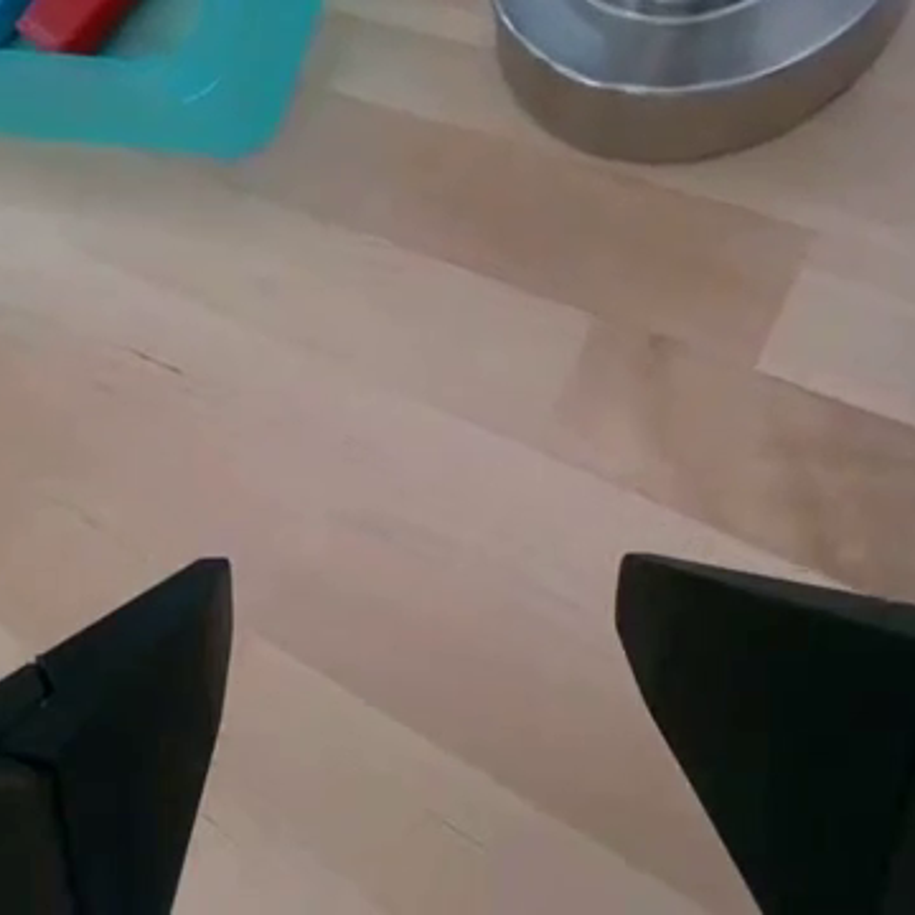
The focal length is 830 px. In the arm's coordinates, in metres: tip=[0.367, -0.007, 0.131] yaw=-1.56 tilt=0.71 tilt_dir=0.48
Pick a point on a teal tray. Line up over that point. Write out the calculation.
Teal tray: at (189, 85)
Going straight down, the gripper lands at: (575, 638)
Error right in the image ~ -0.107 m
Error up in the image ~ 0.180 m
Image right, in the arm's axes = (cos(yaw), sin(yaw)) = (cos(-1.56), sin(-1.56)) = (0.011, -1.000)
Image up, in the arm's axes = (-sin(yaw), cos(yaw)) = (1.000, 0.011)
Move = error right * image right + error up * image up = -0.107 * (0.011, -1.000) + 0.180 * (1.000, 0.011) = (0.179, 0.109) m
Goal = tip + move = (0.367, -0.007) + (0.179, 0.109) = (0.546, 0.102) m
Distance to move = sqrt(0.179**2 + 0.109**2) = 0.210 m
Lined up before the move (within 0.02 m)? 0.210 >= 0.02, so no
